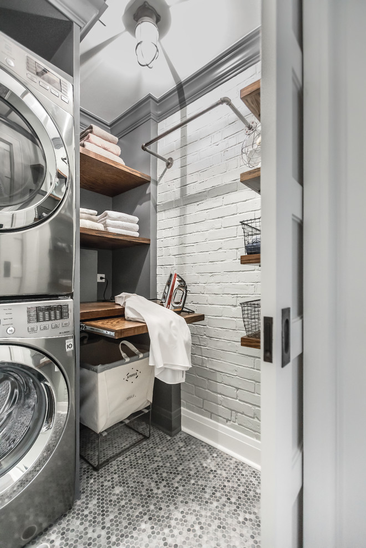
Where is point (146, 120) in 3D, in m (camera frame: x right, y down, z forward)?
(-0.29, -1.23, 2.04)

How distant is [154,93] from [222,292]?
1.59 metres

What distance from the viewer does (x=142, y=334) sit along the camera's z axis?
1.88m

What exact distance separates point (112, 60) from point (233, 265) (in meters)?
1.51

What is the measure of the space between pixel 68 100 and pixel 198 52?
965mm

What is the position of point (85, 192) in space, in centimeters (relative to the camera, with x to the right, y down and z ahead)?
(-82, -69, 216)

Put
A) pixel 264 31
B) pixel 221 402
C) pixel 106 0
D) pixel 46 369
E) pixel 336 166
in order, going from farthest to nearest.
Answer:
pixel 221 402
pixel 106 0
pixel 46 369
pixel 336 166
pixel 264 31

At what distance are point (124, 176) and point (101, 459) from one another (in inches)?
72.7

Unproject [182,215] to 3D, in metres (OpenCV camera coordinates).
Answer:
(0.00, -0.43, 1.89)

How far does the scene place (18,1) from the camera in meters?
1.10

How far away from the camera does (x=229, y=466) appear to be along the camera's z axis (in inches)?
56.8

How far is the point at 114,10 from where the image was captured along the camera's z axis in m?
1.30

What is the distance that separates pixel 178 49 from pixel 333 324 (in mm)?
1809

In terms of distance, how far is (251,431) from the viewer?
1.50 meters

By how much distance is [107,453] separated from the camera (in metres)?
1.53

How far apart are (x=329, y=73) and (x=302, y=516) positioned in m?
1.03

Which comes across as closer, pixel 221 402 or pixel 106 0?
pixel 106 0

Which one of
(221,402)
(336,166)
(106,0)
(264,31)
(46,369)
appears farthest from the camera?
(221,402)

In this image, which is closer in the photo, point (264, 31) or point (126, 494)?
point (264, 31)

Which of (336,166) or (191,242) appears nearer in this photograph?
(336,166)

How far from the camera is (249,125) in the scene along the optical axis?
1352 millimetres

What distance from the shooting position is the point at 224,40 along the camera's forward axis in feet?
4.97

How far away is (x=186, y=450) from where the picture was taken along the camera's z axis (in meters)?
1.57
